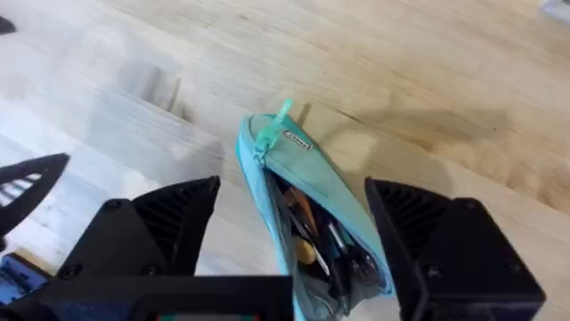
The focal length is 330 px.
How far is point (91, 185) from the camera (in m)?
0.446
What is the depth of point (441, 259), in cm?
9.9
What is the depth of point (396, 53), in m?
0.366
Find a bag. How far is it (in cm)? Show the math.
Location: (283, 163)
Edges: (267, 226), (352, 194)
Apparent size = sqrt((352 - 267)^2 + (226 - 194)^2) = 91 px
Real size: about 8.7 cm
Depth = focal length * real size / apparent size = 330 * 8.7 / 91 = 31.5 cm
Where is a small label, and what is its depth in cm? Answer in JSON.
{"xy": [291, 136], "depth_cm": 35.0}
